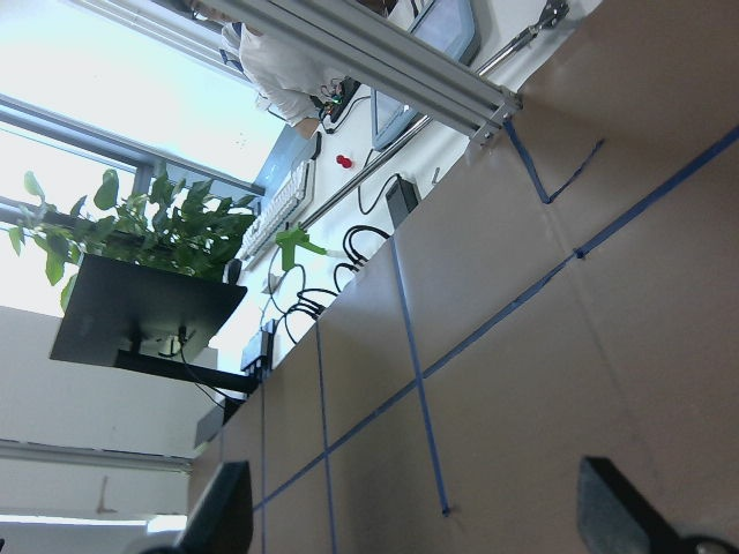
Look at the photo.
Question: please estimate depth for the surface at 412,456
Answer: The surface at 412,456 sits about 625 mm away.

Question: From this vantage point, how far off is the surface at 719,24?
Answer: The surface at 719,24 sits about 429 mm away.

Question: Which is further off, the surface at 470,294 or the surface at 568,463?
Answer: The surface at 470,294.

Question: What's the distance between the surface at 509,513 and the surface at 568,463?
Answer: ~80 mm

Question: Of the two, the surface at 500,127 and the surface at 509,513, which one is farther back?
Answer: The surface at 500,127, by depth.

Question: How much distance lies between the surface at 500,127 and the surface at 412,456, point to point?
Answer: Just about 395 mm.

